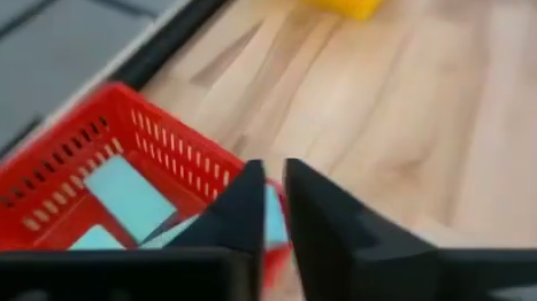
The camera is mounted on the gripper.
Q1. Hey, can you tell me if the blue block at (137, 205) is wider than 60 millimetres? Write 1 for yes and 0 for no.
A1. 0

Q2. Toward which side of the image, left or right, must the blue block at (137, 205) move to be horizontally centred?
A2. right

